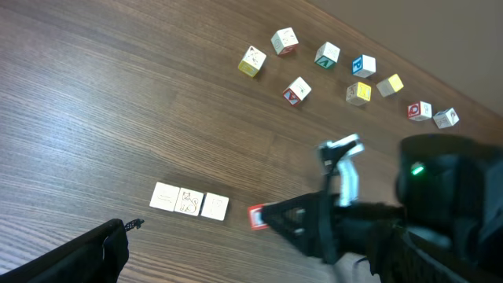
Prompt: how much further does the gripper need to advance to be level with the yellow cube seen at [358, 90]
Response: Along the tool axis, the yellow cube seen at [358, 90] sits beyond the tool tip by 37.6cm.

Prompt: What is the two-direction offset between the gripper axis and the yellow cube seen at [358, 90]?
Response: The in-plane displacement from the gripper axis to the yellow cube seen at [358, 90] amounts to 18.9cm to the right and 4.5cm down.

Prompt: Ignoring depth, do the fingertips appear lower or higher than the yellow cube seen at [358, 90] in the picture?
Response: In the picture, the fingertips appear lower than the yellow cube seen at [358, 90].

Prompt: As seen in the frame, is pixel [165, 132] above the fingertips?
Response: Yes.

